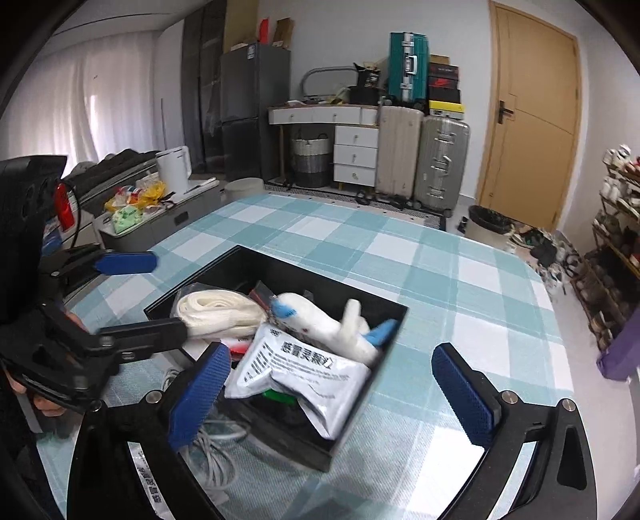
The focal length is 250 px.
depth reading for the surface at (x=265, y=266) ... 226 mm
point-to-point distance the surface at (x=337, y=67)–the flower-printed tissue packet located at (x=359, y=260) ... can't see any flower-printed tissue packet
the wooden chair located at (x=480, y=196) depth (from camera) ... wooden chair not visible
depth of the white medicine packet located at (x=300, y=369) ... 136 mm
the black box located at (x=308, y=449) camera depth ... 98 mm
